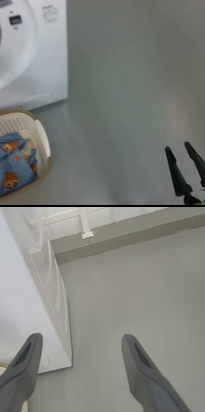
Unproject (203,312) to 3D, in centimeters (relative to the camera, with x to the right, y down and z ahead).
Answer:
(30.7, 0.9, 65.8)

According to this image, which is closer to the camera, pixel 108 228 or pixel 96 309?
pixel 96 309

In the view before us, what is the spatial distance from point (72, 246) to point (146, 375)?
105.8 centimetres

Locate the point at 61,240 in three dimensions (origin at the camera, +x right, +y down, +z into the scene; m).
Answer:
(-0.232, -0.389, 1.113)

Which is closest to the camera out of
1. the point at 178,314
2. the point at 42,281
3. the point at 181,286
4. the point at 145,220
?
the point at 42,281

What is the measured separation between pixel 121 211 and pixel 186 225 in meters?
0.362

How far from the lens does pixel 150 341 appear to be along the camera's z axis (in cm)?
60.9

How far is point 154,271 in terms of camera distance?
0.878 meters

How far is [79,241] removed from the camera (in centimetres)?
108.4

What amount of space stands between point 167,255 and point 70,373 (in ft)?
2.283

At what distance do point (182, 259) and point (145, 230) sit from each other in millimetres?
283

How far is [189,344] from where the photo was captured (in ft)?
1.904

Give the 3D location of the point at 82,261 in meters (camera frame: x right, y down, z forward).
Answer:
(-0.110, -0.256, 1.076)

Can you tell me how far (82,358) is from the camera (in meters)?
0.598

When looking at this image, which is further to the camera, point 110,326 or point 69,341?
point 110,326

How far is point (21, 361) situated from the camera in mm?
76

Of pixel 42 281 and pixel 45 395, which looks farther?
pixel 45 395

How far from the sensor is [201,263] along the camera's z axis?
0.863 meters

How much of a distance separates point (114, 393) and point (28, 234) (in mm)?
420

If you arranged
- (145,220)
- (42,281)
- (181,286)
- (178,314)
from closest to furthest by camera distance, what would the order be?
(42,281)
(178,314)
(181,286)
(145,220)

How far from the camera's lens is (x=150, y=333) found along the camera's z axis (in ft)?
2.072

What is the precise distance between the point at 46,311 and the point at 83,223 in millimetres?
769

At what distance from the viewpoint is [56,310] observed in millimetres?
511
